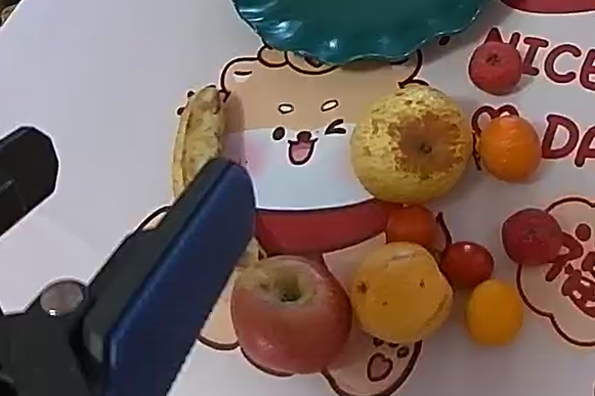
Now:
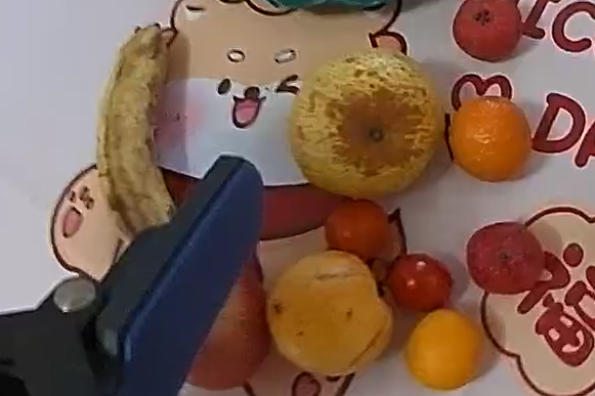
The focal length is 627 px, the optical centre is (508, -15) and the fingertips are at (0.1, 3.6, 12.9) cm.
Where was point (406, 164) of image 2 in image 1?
[449, 169]
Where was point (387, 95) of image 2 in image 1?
[432, 117]
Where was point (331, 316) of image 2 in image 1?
[407, 288]
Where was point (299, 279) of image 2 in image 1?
[376, 263]
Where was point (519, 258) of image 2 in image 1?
[543, 236]
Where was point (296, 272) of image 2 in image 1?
[372, 259]
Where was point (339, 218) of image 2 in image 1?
[396, 221]
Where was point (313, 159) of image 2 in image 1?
[378, 171]
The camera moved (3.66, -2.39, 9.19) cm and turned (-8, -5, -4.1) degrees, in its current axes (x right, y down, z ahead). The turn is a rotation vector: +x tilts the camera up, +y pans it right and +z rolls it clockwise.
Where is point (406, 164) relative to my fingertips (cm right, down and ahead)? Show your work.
Same point in image 1: (449, 169)
Lens distortion: small
Without the rotation = (449, 169) rotated by (8, 5, 4.1) degrees = (495, 74)
Parallax in y = 74 - 164 = -90 px
Pixels from centre = 74 - (-15) = 89 px
Depth = (focal length * move down - pixels from centre * move ahead) / parallax = (627 * (-2.39) - 89 * 9.19) / (-90) = (-1498.53 - 817.91) / (-90) = -2316.44 / (-90) = 25.7 cm
Right of the camera ~ -4.4 cm
Down from the camera ~ 7.7 cm
From the fingertips = (right, down, depth) - fingertips = (-4.4, 7.7, 25.7) - (0.1, 3.6, 12.9) = (-4.5, 4.1, 12.8) cm
If I closed now, would that point be between the fingertips? no
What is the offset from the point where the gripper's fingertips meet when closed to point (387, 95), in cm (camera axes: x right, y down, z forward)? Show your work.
Same point in image 1: (432, 117)
Lens distortion: small
Without the rotation = (432, 117) rotated by (8, 5, 4.1) degrees = (482, 23)
Parallax in x = 482 - 387 = 95 px
Pixels from centre = 482 - 508 = -26 px
Depth = (focal length * move right - pixels from centre * move ahead) / parallax = (627 * 3.66 - (-26) * 9.19) / 95 = (2294.82 - (-238.94)) / 95 = 2533.76 / 95 = 26.7 cm
Right of the camera = (x - centre x) * depth / focal length = (387 - 508) * 26.7 / 627 = -5.2 cm
Down from the camera = (y - centre y) * depth / focal length = (95 - (-15)) * 26.7 / 627 = 4.7 cm
From the fingertips = (right, down, depth) - fingertips = (-5.2, 4.7, 26.7) - (0.1, 3.6, 12.9) = (-5.3, 1.1, 13.8) cm
If I closed now, would that point be between the fingertips? no
